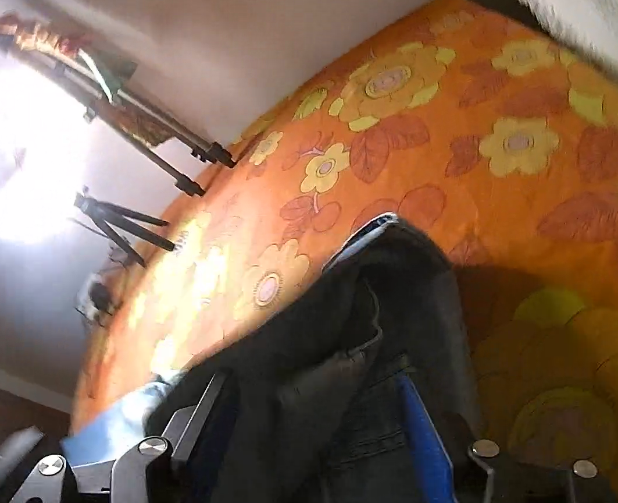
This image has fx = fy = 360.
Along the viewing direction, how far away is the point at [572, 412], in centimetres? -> 12.7 centimetres.
